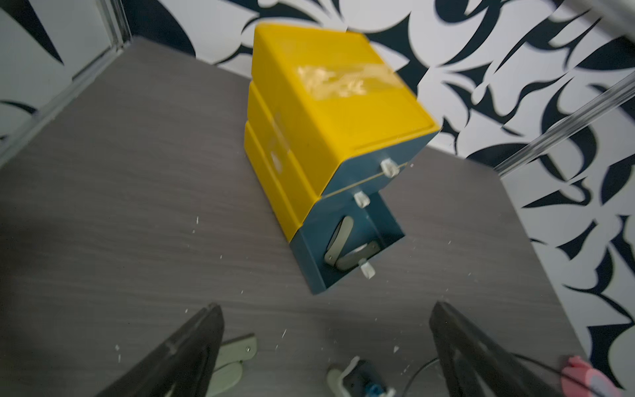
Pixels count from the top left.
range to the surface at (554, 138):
0.687 meters.
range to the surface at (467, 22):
0.492 meters.
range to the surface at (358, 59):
0.313 meters.
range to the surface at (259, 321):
0.310 meters.
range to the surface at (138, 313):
0.270 meters.
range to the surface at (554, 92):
0.610 meters.
